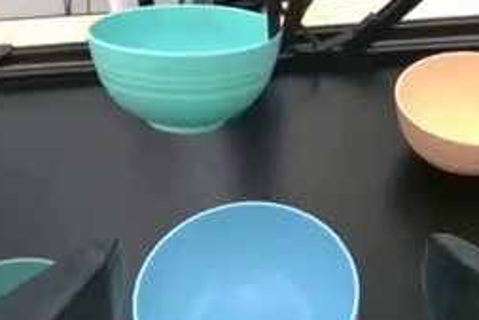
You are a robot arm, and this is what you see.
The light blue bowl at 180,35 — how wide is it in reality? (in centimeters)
12.5
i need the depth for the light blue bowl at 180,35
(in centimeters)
53.5
